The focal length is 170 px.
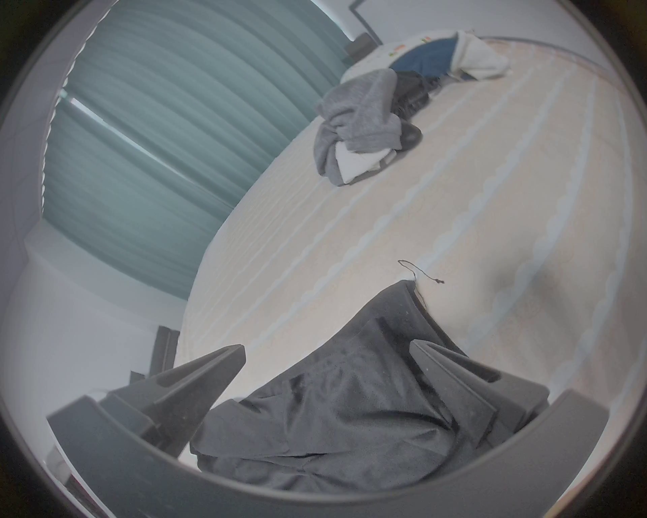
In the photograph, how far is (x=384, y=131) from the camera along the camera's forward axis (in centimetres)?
20.5

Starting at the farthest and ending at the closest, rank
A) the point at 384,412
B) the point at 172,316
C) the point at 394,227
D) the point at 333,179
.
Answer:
the point at 172,316, the point at 333,179, the point at 394,227, the point at 384,412

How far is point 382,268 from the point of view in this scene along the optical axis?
7.29 inches

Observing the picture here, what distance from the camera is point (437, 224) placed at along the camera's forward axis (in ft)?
0.531

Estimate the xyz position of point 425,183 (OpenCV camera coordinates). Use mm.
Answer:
(130, -95, 192)

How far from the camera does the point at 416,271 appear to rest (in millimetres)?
158

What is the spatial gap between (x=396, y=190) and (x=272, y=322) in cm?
27.6

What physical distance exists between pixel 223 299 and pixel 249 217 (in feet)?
1.206

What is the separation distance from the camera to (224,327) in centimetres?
40.3

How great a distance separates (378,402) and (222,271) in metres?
0.679

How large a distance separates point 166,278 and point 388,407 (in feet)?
8.455

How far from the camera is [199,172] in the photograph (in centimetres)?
119.7

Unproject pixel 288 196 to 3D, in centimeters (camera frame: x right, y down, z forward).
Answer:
(-10.0, -18.0, 48.2)

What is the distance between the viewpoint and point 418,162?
0.214 metres

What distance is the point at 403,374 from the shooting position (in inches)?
4.77

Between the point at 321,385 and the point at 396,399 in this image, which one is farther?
the point at 321,385

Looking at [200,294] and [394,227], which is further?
[200,294]

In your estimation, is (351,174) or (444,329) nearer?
(444,329)

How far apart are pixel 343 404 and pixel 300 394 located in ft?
0.200

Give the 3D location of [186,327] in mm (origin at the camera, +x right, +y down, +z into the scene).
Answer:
(-723, 359, 739)

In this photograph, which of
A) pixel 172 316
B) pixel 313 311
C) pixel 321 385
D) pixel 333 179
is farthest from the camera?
pixel 172 316

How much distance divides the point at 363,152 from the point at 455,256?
20.6cm

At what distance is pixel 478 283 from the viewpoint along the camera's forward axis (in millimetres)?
115
